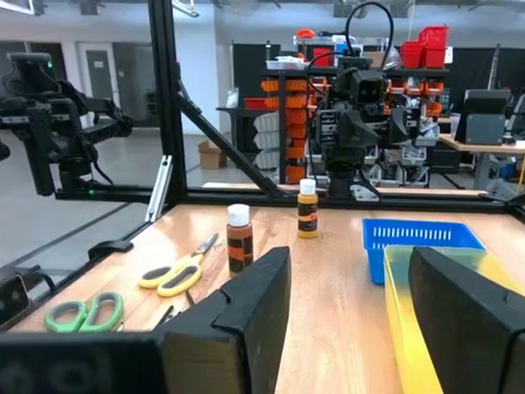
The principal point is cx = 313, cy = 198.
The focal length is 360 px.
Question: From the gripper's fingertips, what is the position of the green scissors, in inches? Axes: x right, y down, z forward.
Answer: (-10.0, 4.4, 10.2)

